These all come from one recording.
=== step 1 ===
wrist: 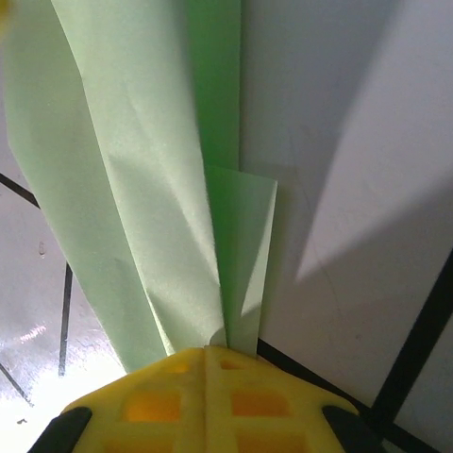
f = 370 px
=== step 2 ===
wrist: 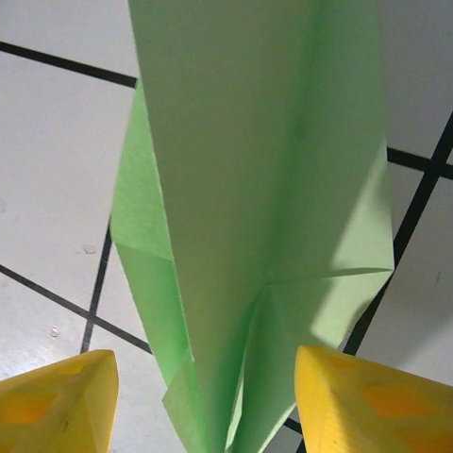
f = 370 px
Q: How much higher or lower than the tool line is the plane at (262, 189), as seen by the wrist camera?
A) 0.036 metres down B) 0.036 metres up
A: B
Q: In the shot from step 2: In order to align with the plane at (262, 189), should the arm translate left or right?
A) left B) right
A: B
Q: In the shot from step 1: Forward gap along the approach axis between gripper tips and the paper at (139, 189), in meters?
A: 0.021 metres
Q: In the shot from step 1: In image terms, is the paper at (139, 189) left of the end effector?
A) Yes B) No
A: A
